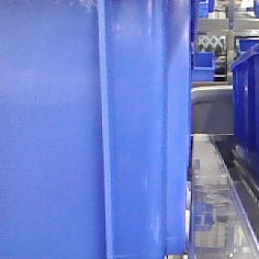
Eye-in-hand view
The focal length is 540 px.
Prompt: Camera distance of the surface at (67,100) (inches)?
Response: About 10.2 in.

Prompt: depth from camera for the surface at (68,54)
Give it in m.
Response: About 0.252 m.

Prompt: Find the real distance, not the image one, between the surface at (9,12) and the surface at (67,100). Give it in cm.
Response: About 4.6 cm.

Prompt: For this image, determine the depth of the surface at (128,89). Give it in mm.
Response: About 261 mm.

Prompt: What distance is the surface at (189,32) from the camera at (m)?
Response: About 0.269 m.

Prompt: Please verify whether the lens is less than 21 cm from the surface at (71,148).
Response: Nope.

